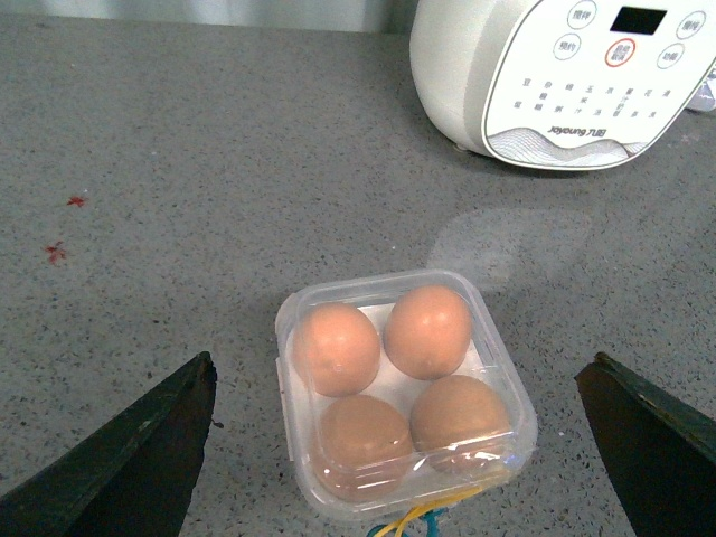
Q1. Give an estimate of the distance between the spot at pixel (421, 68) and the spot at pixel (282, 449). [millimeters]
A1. 322 millimeters.

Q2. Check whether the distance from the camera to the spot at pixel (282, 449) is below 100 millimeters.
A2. No.

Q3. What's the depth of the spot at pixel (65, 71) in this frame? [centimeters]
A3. 41.5 centimeters.

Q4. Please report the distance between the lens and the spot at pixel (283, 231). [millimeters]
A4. 312 millimeters.

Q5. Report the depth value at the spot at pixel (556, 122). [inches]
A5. 12.9 inches.

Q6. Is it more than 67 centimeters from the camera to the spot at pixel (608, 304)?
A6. No.

